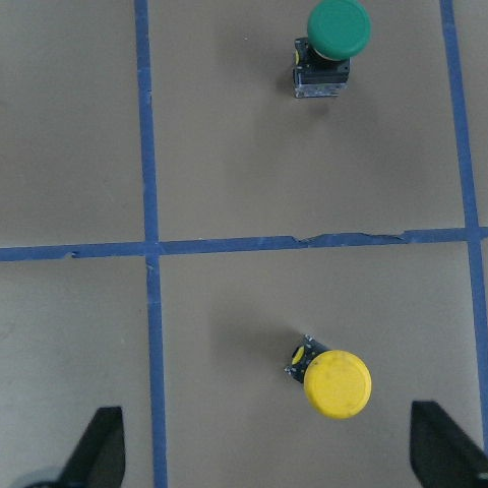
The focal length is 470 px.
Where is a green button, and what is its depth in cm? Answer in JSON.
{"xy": [339, 22], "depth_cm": 28.2}
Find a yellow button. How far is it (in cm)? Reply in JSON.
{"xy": [339, 378], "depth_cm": 25.4}
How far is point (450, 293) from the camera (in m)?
0.347
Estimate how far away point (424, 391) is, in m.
0.342
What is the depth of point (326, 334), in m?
0.344
